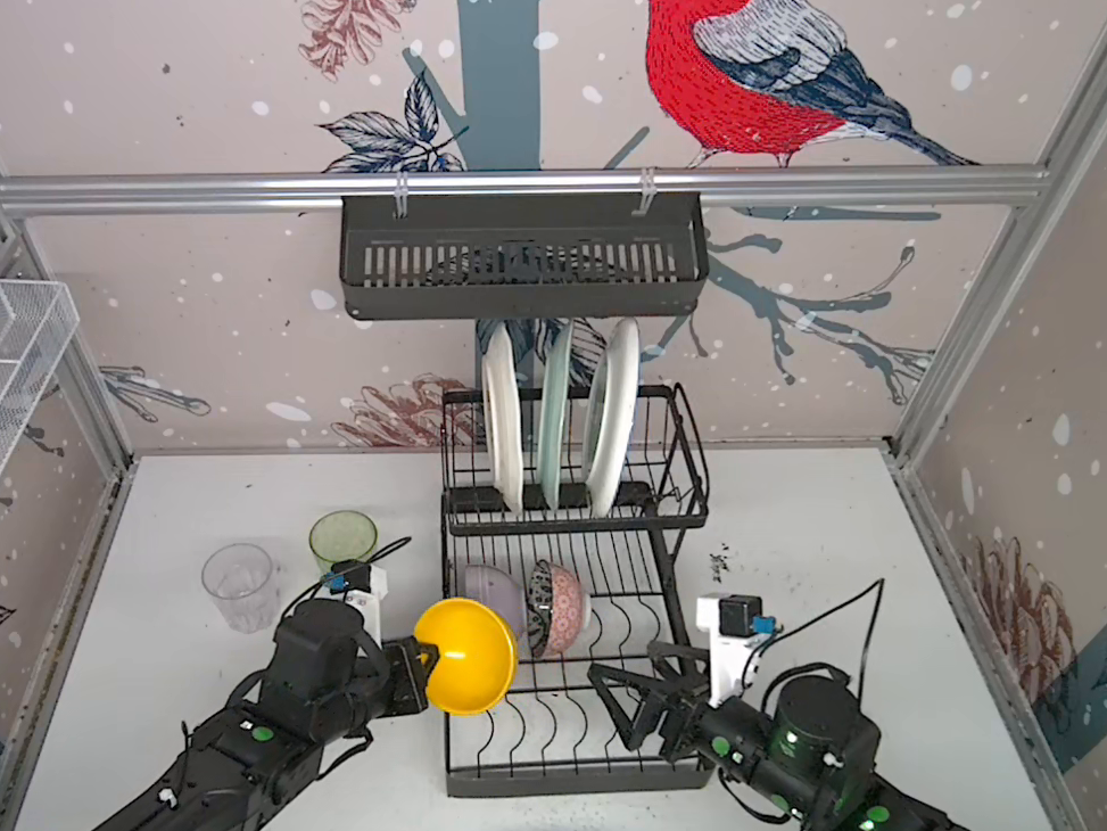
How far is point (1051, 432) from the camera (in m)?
0.948
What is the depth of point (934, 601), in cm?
107.1
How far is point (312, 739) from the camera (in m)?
0.639
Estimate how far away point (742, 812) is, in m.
0.701
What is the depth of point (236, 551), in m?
1.012
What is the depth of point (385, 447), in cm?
126.3
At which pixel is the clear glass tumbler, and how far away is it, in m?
(240, 577), 1.049 m
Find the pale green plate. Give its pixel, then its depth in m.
(555, 392), 0.777 m
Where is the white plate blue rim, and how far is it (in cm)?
(612, 426), 77.4 cm
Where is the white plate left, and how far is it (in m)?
(500, 395), 0.781 m
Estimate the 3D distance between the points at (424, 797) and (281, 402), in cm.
61.4
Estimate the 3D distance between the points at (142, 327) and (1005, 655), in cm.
120.6
